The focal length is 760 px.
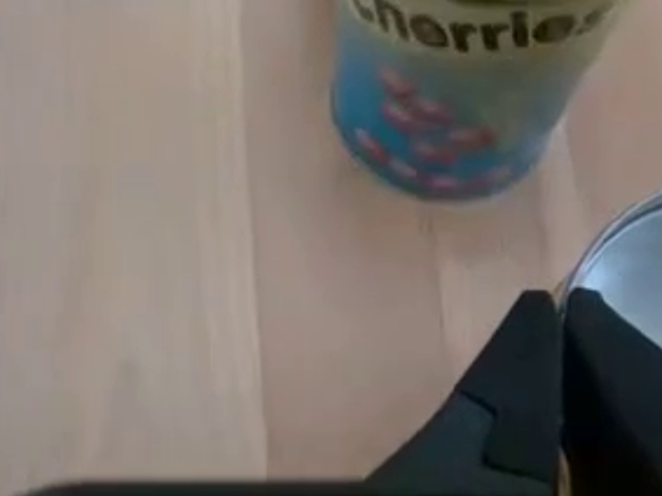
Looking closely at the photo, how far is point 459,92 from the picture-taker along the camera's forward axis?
0.164 meters

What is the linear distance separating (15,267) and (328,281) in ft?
0.252

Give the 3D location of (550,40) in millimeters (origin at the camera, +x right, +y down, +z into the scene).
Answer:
(44, -42, 146)

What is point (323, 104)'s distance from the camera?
0.226 meters

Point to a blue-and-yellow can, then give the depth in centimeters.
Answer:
(490, 1), 13.7 centimeters

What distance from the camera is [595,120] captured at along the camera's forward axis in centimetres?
22.6

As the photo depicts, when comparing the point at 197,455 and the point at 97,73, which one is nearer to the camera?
the point at 197,455

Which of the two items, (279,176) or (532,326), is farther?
(279,176)

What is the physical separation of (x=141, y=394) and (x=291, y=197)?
0.062m

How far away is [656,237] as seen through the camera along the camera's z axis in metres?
0.143

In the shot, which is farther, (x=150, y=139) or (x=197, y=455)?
(x=150, y=139)

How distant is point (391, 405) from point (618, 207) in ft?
0.292

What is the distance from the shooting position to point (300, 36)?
23.4 cm

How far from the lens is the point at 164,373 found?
0.654 feet

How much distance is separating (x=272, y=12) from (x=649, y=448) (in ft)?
0.662

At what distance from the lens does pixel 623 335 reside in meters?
0.085

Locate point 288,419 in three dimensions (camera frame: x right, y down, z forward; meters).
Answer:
(-0.009, 0.042, 0.195)

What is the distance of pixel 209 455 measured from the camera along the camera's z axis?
0.631 feet
